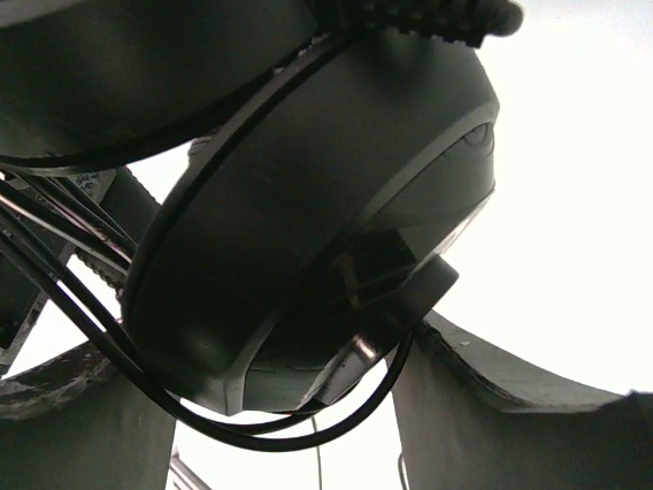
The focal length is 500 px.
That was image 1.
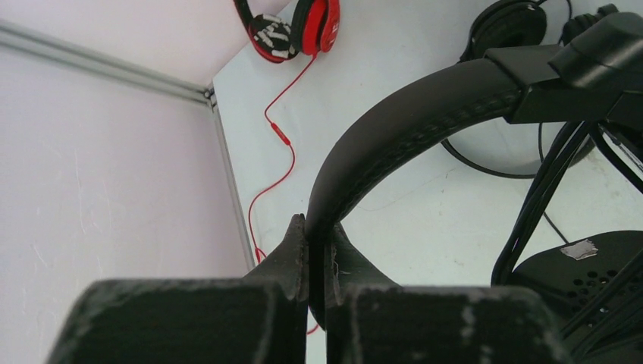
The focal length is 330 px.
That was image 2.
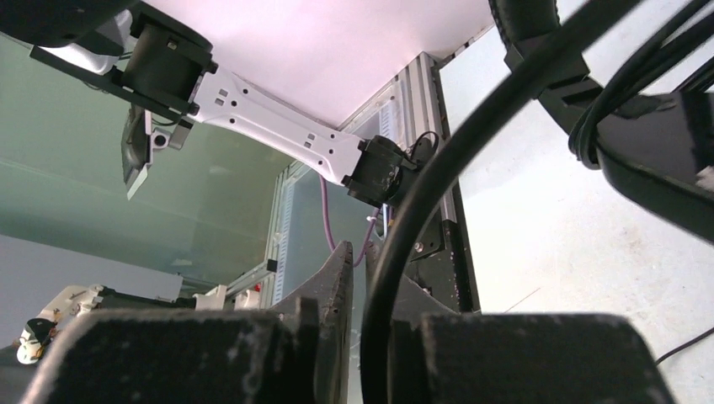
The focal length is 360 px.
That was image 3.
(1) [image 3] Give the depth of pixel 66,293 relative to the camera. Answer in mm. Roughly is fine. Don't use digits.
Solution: eight hundred seventy-eight millimetres
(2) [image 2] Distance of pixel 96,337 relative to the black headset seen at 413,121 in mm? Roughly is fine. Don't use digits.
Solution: eighty millimetres
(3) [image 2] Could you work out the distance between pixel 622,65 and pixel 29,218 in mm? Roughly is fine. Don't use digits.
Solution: five hundred eighty-two millimetres
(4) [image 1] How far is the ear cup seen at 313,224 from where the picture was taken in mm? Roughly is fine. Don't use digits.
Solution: seventy-eight millimetres
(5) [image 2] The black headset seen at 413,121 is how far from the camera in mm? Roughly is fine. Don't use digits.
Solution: eighty-eight millimetres
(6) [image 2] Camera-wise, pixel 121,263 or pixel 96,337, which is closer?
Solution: pixel 96,337
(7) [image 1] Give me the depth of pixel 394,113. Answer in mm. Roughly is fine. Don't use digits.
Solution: seventy-eight millimetres
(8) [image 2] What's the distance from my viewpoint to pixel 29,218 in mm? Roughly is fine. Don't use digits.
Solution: four hundred twenty-five millimetres
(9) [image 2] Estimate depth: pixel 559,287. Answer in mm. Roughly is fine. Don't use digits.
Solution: one hundred sixty-two millimetres
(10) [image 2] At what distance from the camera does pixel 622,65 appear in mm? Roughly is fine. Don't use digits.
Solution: seventy-eight millimetres
